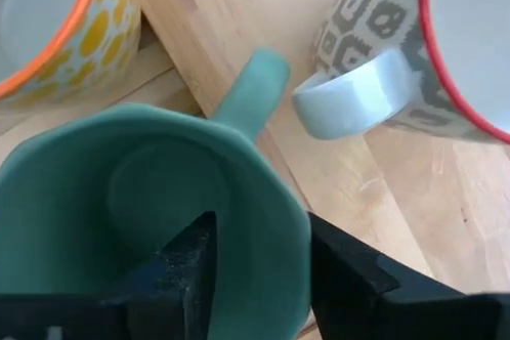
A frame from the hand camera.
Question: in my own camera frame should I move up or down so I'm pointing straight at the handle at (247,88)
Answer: up

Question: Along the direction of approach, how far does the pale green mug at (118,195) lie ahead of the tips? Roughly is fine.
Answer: 51 mm

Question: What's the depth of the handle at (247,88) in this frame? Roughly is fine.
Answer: 99 mm

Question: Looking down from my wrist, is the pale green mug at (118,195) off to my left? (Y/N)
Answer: Y

